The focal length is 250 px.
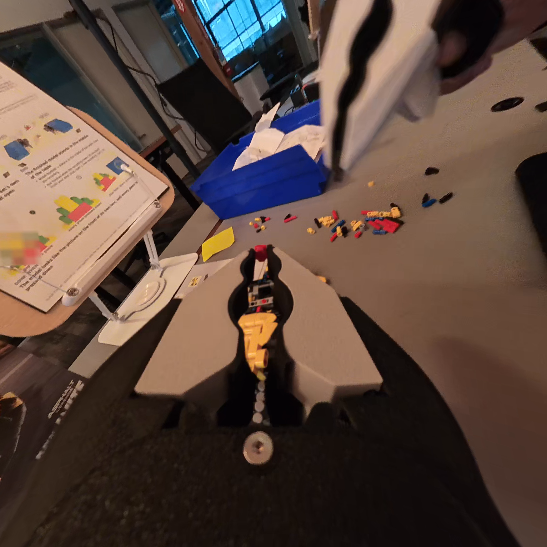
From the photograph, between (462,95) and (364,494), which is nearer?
(364,494)

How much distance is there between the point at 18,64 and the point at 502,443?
16.466 feet

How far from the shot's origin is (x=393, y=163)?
41.7cm

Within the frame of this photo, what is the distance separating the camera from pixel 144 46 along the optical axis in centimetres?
414.3

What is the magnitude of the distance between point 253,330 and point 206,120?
135.8 centimetres

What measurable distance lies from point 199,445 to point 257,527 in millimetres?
17

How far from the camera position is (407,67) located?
120mm

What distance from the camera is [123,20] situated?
3868 mm

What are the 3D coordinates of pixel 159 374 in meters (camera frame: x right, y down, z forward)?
(-0.031, 0.027, 0.067)

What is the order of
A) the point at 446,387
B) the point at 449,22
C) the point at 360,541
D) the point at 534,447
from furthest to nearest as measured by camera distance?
1. the point at 446,387
2. the point at 534,447
3. the point at 449,22
4. the point at 360,541

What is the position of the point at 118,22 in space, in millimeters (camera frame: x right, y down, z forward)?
(-2354, -3814, 3723)

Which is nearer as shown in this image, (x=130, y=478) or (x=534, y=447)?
(x=130, y=478)

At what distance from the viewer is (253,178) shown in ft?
1.54

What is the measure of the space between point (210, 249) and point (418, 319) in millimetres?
406

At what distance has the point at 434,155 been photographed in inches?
15.00

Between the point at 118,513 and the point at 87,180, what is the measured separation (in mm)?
485

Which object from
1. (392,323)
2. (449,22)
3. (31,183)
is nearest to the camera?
(449,22)

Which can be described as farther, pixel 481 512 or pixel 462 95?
pixel 462 95

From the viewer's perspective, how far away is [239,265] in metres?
0.12

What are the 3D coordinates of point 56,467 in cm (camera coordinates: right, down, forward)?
(-4.3, 3.9, 4.9)

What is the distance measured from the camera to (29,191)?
34.4 centimetres

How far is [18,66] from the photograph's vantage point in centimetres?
294.6

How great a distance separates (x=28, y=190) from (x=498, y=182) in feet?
1.98
